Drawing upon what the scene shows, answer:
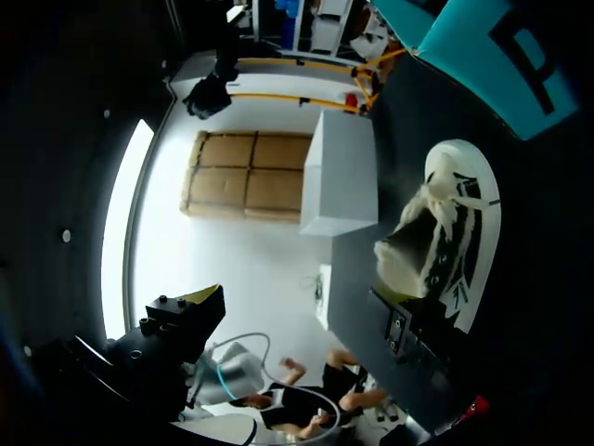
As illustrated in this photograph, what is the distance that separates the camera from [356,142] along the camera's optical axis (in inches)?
17.65

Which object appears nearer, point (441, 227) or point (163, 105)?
point (441, 227)

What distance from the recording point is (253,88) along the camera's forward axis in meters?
1.883

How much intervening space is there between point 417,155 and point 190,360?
0.377m

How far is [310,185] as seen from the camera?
79.3 cm

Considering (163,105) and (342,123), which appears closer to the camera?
(342,123)

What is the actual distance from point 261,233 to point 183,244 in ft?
2.411

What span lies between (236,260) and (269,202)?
0.562 meters

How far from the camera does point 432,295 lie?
125 mm

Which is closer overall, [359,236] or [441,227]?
[441,227]

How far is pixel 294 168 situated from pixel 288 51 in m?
1.426

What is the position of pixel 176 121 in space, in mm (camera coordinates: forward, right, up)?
(1795, -1426, 1174)

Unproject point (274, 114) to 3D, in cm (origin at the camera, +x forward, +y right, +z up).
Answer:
(184.0, -23.9, 110.3)

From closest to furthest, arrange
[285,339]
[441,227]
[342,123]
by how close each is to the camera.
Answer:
[441,227]
[342,123]
[285,339]

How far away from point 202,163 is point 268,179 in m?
0.649

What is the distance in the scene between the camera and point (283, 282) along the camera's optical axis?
1563 mm

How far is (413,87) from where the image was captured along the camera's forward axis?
260 millimetres

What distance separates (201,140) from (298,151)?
948 mm

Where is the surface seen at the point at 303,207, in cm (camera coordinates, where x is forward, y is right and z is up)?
(77.1, 2.6, 5.0)

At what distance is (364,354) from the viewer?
37.1cm

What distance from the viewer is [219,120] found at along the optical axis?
181.3cm

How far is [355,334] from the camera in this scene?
0.449 m

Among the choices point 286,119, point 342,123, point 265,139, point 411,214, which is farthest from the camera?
point 286,119
